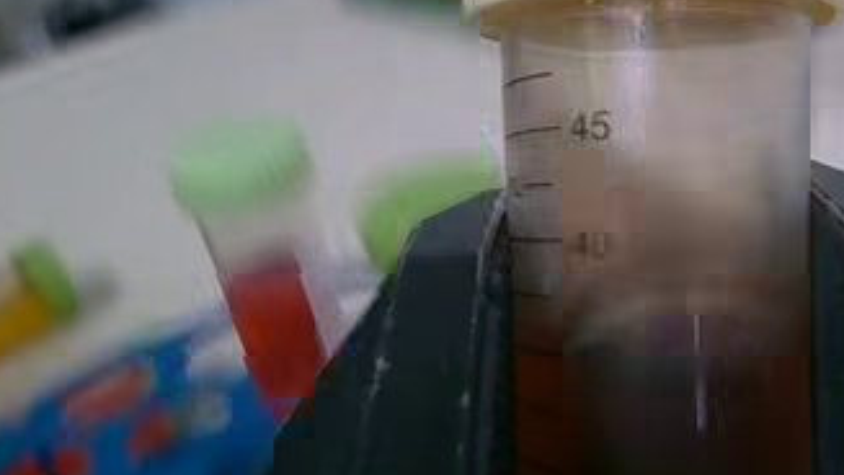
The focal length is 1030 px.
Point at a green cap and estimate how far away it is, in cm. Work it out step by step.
Location: (238, 163)
Endpoints: (174, 186), (302, 144)
Apparent span = √((302 - 174)² + (186 - 144)²) = 135 px
Physical span ≈ 3.3 cm
Distance from the camera = focal length · physical span / apparent span = 1030 · 3.3 / 135 = 25.2 cm
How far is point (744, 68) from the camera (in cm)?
8.2
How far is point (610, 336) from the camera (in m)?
0.082
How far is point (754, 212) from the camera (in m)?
0.082
